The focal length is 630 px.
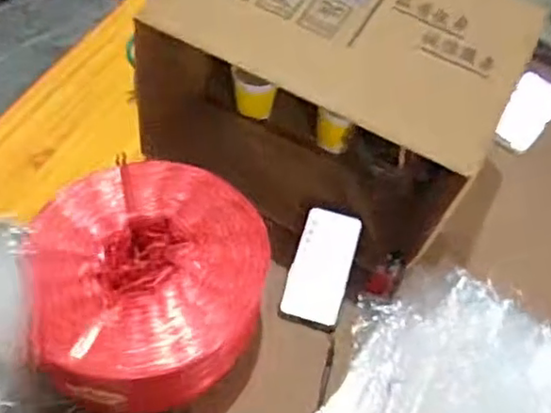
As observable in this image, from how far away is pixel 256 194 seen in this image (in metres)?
0.96

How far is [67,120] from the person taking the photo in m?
1.01

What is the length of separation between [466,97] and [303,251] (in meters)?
0.28

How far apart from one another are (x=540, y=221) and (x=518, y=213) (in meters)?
0.03

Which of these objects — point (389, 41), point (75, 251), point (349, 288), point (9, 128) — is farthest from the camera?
point (9, 128)

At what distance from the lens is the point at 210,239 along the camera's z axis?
710mm

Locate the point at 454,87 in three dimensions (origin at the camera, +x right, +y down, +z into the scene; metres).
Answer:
(0.197, -0.129, 0.732)

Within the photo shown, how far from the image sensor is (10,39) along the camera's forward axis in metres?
2.10

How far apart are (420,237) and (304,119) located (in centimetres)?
27.4

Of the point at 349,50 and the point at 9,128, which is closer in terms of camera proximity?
the point at 349,50

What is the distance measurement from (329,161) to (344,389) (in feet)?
1.17

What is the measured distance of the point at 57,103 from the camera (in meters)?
1.02

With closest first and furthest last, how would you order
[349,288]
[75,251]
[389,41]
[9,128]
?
[75,251]
[389,41]
[349,288]
[9,128]

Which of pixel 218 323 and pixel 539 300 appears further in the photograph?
pixel 539 300

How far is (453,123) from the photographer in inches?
28.21

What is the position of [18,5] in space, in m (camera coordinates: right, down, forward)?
(-0.831, -0.641, 2.104)

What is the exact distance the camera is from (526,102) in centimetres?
112.1

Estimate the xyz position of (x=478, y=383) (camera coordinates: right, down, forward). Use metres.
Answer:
(0.243, 0.212, 0.746)

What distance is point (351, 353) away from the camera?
30.55 inches

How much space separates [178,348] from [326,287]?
0.763ft

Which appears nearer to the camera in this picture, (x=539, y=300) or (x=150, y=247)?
(x=150, y=247)

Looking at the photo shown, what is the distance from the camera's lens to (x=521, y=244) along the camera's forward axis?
897 mm

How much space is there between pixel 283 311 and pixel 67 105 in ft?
1.64
